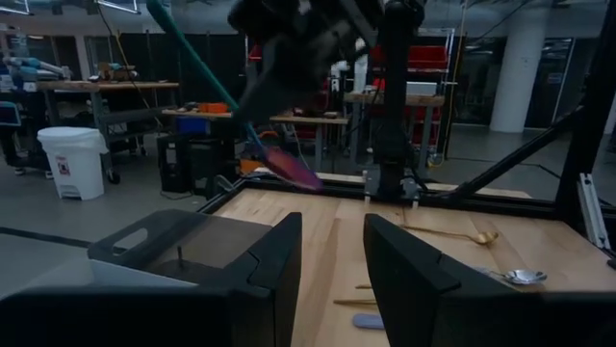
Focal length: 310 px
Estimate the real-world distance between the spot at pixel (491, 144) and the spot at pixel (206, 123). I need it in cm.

Around 424.6 cm, point to point.

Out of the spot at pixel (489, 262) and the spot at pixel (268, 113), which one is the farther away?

The farther one is the spot at pixel (489, 262).

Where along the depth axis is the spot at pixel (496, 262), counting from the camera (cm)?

Around 50.1 cm.

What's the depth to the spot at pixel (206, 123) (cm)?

About 333.6 cm.

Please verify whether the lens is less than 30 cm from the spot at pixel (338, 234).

nope

